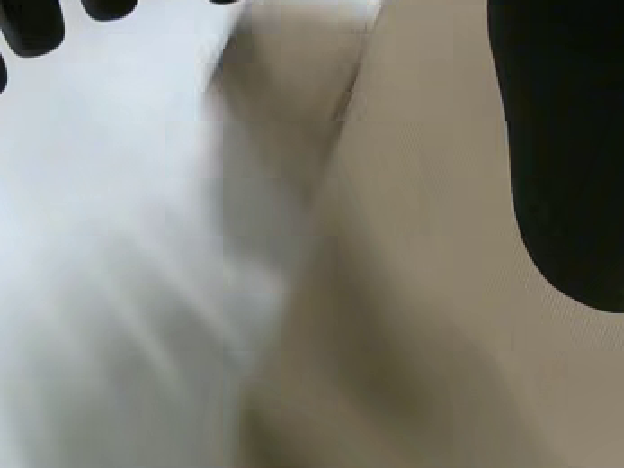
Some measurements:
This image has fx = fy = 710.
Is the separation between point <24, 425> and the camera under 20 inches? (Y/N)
Y
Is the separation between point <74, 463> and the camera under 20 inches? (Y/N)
Y
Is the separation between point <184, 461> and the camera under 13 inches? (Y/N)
Y
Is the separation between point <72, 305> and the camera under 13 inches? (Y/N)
Y
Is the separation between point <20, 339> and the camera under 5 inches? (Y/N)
N
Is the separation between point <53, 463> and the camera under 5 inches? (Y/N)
N
